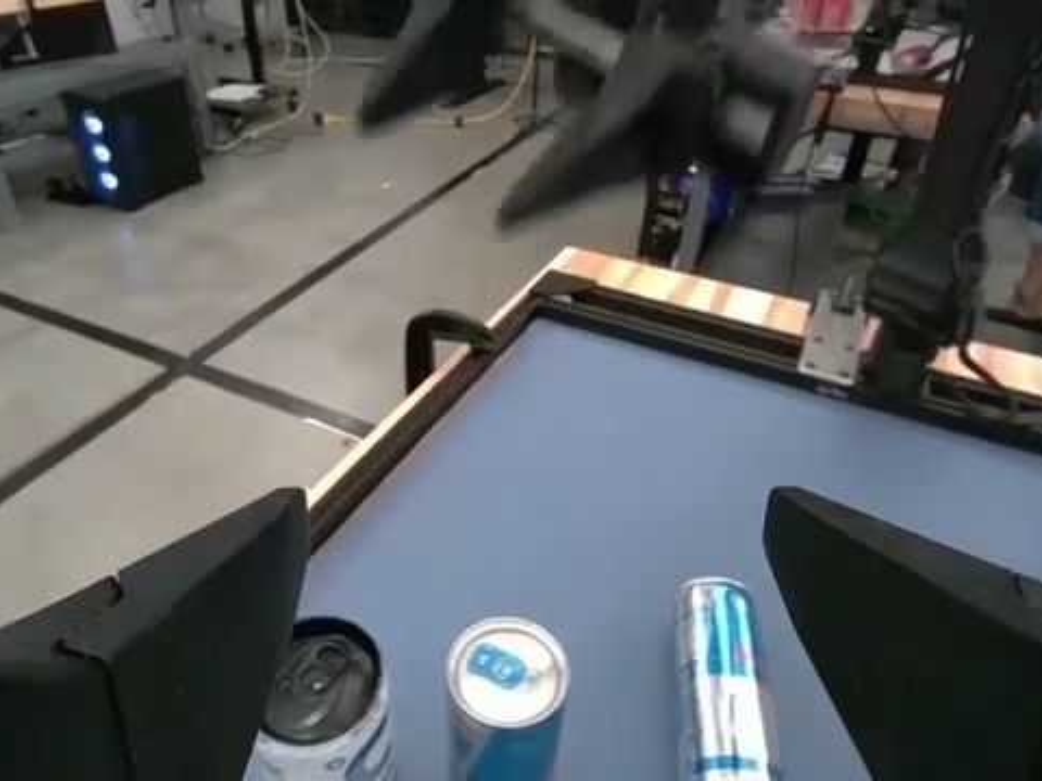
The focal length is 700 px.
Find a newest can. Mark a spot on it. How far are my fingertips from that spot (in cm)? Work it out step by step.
Where the fingertips would meet: at (538, 520), depth ≈ 11.0 cm
Newest can: at (723, 686), depth ≈ 38.3 cm
Ahead = object depth - fingertip depth = 38.3 - 11.0 = 27.3 cm
Right of the fingertips ≈ 12.8 cm
Down from the fingertips ≈ 14.0 cm
Total distance = √(ahead² + right² + down²) = √(27.3² + 12.8² + 14.0²) = 33.2 cm
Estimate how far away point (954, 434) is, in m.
0.646
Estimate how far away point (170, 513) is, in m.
1.579
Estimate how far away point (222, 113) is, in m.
4.214
